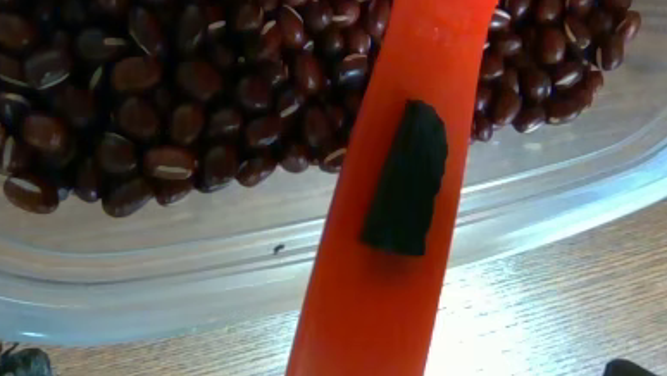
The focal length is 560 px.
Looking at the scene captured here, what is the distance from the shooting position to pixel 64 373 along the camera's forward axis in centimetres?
15.0

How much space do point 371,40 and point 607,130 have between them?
2.01 inches

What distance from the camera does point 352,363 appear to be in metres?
0.070

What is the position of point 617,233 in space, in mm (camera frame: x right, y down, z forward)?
(105, 17, 205)

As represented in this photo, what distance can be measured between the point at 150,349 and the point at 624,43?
141 millimetres

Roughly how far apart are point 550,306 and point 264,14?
0.160m

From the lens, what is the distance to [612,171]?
10.1 cm

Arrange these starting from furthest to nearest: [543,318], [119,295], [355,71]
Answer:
1. [543,318]
2. [355,71]
3. [119,295]

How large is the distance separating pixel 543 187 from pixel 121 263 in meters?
0.072

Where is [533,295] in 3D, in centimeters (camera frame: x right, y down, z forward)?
(7.1, 3.8, 20.0)

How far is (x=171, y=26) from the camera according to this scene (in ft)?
0.288

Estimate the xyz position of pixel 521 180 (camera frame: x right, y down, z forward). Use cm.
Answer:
(3.4, -0.1, 10.1)

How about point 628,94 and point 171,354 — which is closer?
point 628,94

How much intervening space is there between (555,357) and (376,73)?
180mm

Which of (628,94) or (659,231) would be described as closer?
(628,94)

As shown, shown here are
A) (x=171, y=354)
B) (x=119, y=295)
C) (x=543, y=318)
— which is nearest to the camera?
(x=119, y=295)

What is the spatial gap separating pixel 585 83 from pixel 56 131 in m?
0.102

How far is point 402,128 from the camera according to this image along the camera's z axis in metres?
0.071

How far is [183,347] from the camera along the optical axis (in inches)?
6.27

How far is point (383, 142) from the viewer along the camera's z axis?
0.072m

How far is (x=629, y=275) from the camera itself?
214 millimetres

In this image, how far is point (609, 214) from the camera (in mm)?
99
